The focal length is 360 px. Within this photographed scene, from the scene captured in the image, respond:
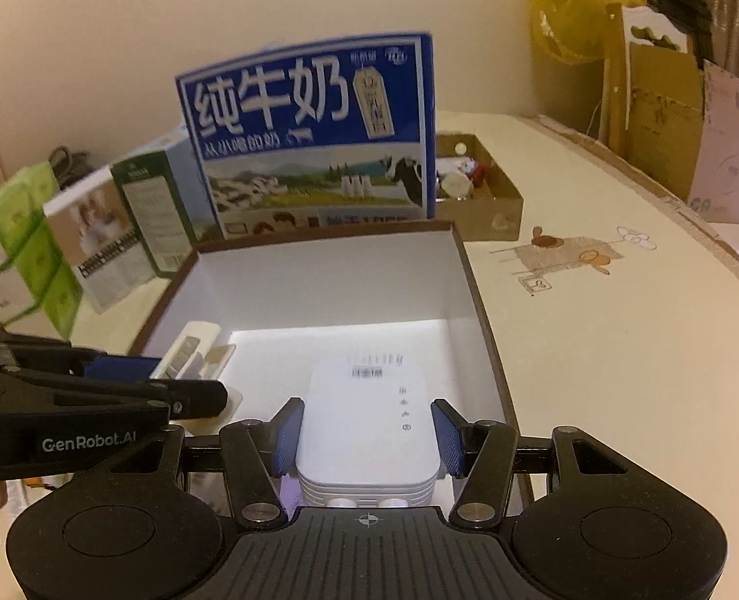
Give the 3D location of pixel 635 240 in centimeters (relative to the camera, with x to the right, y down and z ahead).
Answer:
(42.8, -10.2, 47.6)

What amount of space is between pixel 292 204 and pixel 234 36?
87.7cm

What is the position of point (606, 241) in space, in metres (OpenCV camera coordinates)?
(0.363, -0.094, 0.476)

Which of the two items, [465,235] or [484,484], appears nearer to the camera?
[484,484]

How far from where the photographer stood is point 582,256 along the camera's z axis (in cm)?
45.3

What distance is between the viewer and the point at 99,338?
42.1 centimetres

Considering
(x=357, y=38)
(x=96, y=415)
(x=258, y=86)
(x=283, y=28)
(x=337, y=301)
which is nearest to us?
(x=96, y=415)

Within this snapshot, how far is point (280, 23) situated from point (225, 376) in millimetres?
989

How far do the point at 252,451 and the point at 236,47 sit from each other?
1.13 m

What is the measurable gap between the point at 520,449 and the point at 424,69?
26.2cm

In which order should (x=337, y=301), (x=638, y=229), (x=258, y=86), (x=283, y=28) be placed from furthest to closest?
(x=283, y=28)
(x=638, y=229)
(x=337, y=301)
(x=258, y=86)

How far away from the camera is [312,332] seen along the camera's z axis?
0.39m

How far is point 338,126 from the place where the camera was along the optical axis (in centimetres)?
27.8

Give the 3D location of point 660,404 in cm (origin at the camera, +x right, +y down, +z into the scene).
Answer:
(28.9, 9.9, 26.8)

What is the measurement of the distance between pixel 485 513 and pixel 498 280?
1.320ft

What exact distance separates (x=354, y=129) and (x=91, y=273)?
1.448 ft

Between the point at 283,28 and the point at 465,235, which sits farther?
the point at 283,28

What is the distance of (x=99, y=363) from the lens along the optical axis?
0.493 ft

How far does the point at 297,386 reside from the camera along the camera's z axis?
334 mm

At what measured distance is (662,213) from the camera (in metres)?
0.54

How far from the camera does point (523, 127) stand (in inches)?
36.94

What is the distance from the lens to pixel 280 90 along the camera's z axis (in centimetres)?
26.2
